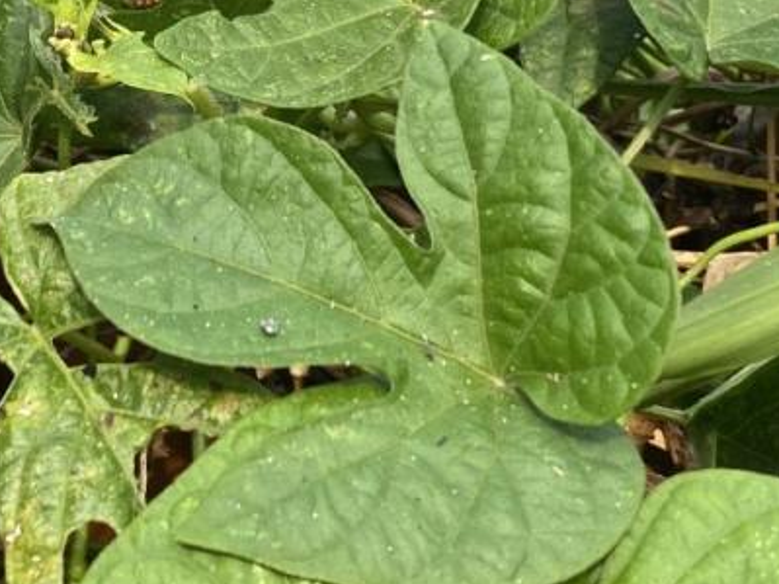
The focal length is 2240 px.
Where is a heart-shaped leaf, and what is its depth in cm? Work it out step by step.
Location: (412, 319)
Edges: (125, 161), (635, 471)
Size in pixels = sqrt((635 - 125)^2 + (471 - 161)^2) = 597 px
Physical size: about 12.2 cm
Depth = focal length * physical size / size in pixels = 2240 * 12.2 / 597 = 45.8 cm
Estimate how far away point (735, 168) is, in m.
0.62
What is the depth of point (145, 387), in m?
0.47
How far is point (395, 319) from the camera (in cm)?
46.3
